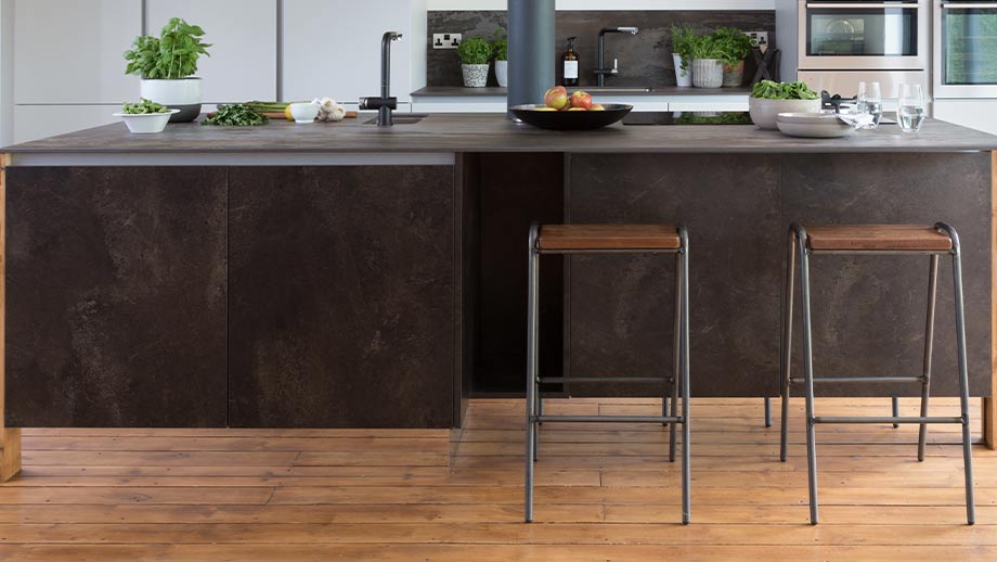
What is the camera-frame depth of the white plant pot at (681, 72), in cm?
689.1
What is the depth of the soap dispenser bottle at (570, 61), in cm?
683.6
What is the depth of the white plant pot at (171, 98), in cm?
432.8
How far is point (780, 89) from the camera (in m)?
4.016
